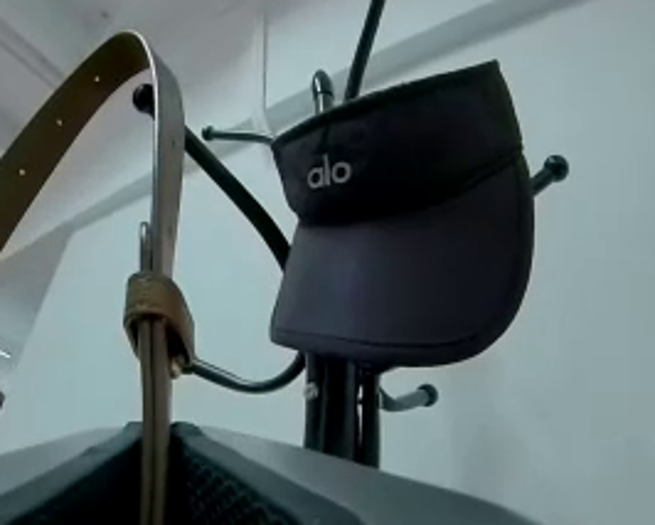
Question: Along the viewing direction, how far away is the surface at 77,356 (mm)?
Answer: 890 millimetres

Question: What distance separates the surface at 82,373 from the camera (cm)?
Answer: 84 centimetres

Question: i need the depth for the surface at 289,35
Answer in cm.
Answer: 117 centimetres

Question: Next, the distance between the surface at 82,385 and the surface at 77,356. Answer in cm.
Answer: 12 centimetres

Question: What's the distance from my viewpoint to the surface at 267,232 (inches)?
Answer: 11 inches

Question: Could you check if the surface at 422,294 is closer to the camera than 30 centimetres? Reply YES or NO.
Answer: YES

